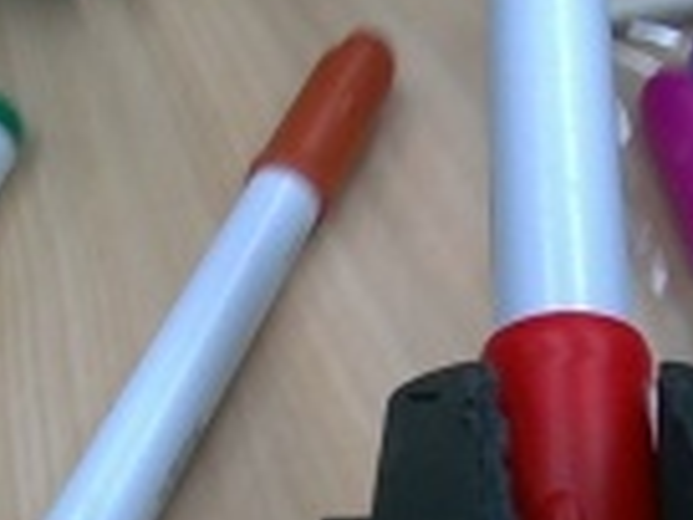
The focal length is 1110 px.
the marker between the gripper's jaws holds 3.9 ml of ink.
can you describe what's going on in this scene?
a dark gripper is around the red end of a white marker, above a light wood-look surface. another white marker with an orange-brown cap lies to the left. bits of something green and something purple show at the edges.
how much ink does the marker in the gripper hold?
3.9 ml
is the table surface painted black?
no, it isn't
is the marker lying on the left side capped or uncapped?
capped
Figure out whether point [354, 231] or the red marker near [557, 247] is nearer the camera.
the red marker near [557, 247]
